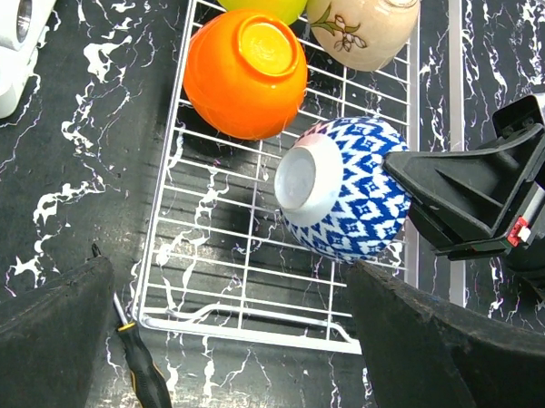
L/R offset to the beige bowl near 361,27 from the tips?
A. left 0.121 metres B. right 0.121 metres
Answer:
B
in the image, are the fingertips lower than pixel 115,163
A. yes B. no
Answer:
A
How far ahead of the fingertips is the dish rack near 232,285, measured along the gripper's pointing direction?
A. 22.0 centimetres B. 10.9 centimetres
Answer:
B
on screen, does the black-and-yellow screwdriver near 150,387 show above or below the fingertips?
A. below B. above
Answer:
A
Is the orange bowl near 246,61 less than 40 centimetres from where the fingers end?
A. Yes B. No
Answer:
A
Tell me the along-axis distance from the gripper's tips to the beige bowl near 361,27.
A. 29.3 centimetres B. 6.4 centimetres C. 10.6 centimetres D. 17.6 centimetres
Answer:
A
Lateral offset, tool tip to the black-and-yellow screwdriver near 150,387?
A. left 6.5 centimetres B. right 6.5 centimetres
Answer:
A
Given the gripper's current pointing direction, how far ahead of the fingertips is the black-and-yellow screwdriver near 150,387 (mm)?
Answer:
14 millimetres
